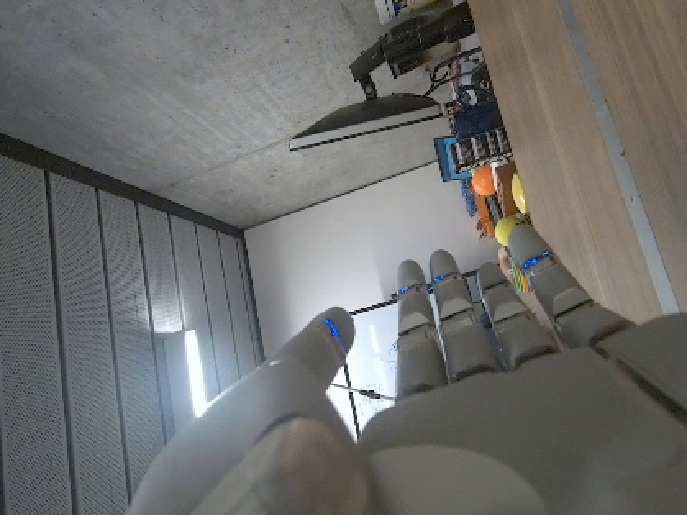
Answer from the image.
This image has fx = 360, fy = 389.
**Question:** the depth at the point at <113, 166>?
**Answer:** 1.79m

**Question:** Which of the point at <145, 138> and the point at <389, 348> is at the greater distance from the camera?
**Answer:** the point at <389, 348>

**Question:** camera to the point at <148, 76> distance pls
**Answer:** 1.36m

